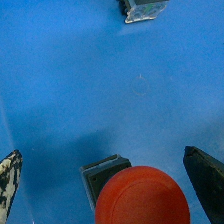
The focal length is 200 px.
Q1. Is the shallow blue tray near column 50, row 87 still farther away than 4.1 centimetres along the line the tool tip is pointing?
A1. yes

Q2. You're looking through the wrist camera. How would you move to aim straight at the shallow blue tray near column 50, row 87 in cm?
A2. It needs 3.8 centimetres left and 0.9 centimetres up.

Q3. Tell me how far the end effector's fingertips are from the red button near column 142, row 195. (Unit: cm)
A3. roughly 3.0 centimetres

